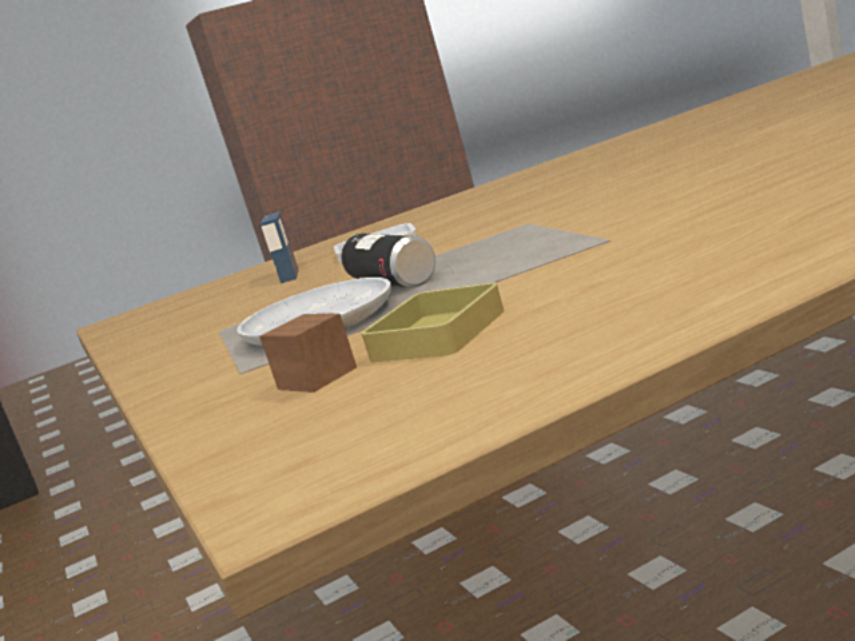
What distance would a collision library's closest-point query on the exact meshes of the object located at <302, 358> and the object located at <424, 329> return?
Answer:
1.3 cm.
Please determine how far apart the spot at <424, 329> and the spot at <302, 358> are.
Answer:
9.7 cm.
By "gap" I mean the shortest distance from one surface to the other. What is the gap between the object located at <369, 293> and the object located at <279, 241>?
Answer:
20.3 cm.
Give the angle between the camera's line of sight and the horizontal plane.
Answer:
15°.
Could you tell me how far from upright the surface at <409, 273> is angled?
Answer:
0°.
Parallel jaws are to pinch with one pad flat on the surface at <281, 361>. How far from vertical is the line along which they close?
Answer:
90°.
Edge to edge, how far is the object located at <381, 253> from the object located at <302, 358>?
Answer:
18.4 cm.
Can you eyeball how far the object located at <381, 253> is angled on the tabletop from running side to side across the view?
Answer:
60°.
